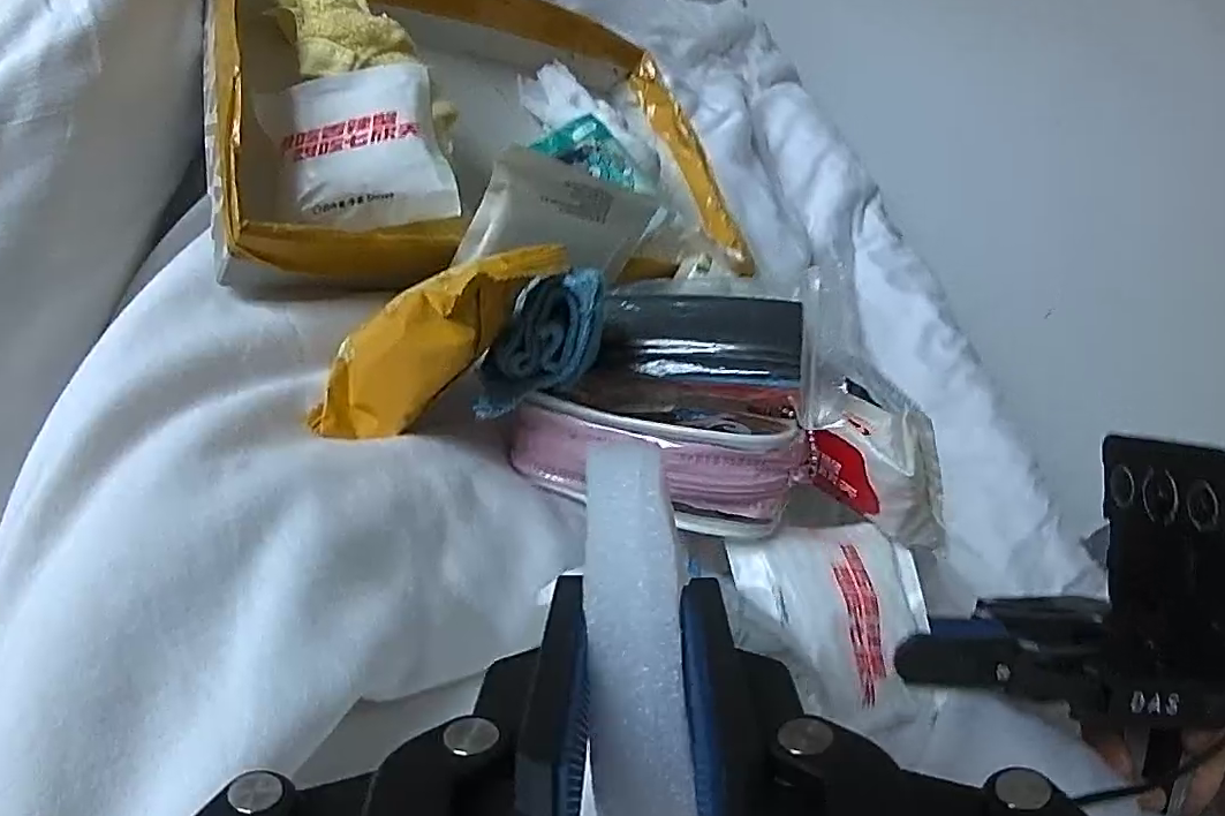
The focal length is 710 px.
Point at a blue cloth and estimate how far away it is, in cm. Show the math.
Location: (549, 341)
Endpoints: (510, 411), (589, 268)
Apparent size = sqrt((589 - 510)^2 + (411 - 268)^2) = 163 px
Actual size ≈ 5.3 cm
Depth = focal length * actual size / apparent size = 710 * 5.3 / 163 = 23.1 cm
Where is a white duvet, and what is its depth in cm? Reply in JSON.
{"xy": [50, 571], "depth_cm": 12.8}
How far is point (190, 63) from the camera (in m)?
0.244
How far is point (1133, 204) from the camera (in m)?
1.282
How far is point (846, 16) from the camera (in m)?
1.791
